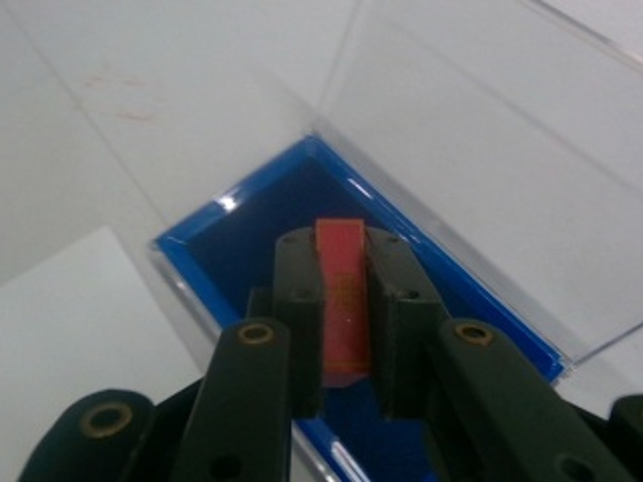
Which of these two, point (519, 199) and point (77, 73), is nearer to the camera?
point (519, 199)

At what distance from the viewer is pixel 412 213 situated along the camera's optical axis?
0.196 m

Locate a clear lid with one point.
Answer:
[517, 189]

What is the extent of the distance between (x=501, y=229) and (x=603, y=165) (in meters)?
0.064

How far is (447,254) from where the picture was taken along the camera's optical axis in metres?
0.167

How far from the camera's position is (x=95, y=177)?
0.200m

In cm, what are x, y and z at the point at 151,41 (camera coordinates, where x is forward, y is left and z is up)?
(24.1, 9.6, 11.3)

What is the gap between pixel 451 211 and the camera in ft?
0.644

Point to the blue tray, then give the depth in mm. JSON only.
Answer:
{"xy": [256, 227], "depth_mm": 172}

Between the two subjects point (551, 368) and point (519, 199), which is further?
point (519, 199)

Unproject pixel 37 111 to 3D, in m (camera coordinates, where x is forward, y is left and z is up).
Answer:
(0.217, 0.147, 0.067)

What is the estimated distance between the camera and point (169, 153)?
20.7 centimetres

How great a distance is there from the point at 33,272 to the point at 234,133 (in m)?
0.109

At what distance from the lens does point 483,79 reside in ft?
0.761

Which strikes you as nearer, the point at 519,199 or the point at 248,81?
the point at 519,199

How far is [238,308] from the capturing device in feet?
0.516

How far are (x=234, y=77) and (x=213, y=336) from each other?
0.139 metres

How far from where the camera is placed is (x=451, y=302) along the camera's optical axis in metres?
0.160

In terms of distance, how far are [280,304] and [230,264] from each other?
0.303ft
